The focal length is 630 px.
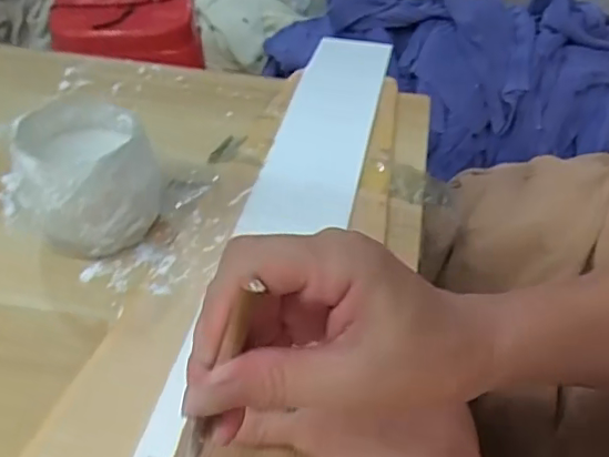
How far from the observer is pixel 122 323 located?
0.394 m

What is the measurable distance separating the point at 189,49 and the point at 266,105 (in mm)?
755

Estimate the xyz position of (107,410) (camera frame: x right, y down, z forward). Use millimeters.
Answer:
(-108, 100, 350)

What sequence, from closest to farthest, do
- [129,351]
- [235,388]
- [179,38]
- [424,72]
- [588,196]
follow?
[235,388] < [129,351] < [588,196] < [424,72] < [179,38]

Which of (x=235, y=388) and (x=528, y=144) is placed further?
(x=528, y=144)

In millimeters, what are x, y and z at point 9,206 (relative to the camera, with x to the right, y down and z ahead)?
(-213, -16, 467)

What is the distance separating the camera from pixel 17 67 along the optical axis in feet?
1.998

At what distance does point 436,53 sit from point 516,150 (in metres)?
0.224

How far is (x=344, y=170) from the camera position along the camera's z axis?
0.531m

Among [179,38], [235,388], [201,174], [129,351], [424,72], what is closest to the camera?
[235,388]

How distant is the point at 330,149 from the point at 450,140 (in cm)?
57.9

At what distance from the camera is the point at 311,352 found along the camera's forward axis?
221 mm

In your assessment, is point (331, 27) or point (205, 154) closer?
point (205, 154)

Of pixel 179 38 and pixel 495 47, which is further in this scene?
pixel 179 38

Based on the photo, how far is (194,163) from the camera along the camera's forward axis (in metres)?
0.511

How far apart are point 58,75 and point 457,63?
2.344ft

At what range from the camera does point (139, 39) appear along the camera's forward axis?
119.1 centimetres

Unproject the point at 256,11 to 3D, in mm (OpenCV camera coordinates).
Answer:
(-134, -612, 1790)

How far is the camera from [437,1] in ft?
3.669

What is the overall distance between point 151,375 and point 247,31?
156.3 centimetres

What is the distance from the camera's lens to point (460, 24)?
1.097 meters

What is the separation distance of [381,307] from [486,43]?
1.004 meters

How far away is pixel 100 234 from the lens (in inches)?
15.99
